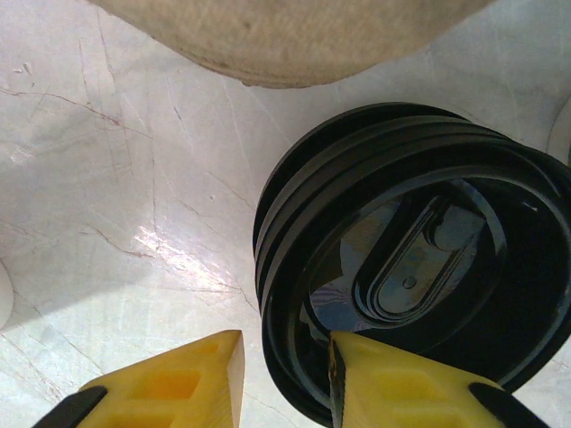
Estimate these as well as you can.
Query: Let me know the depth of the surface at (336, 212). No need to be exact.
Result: About 76 millimetres
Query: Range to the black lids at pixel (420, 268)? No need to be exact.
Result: About 101 millimetres
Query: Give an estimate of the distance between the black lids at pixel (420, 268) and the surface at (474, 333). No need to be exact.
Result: About 38 millimetres
